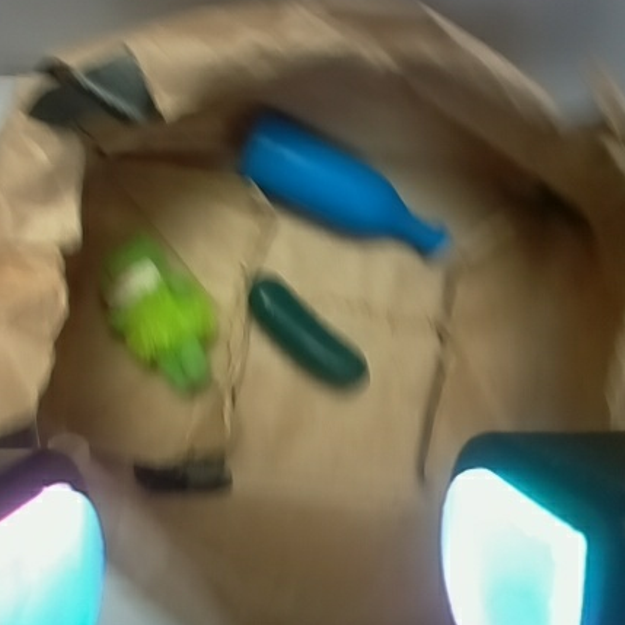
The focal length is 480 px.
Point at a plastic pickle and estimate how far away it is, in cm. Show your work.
Pixel: (309, 334)
Opposite edges: (251, 287), (357, 385)
Size in the image = √((357 - 251)² + (385 - 287)²) = 144 px
Actual size ≈ 7.2 cm
Depth = focal length · actual size / size in the image = 480 · 7.2 / 144 = 24.0 cm
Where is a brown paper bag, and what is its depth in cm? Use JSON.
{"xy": [568, 334], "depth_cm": 24.3}
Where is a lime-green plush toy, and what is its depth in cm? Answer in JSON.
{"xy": [159, 312], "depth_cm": 22.2}
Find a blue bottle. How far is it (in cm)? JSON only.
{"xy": [337, 187], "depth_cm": 23.5}
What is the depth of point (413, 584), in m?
0.247
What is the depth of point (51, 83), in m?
0.144
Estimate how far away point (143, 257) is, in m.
0.229
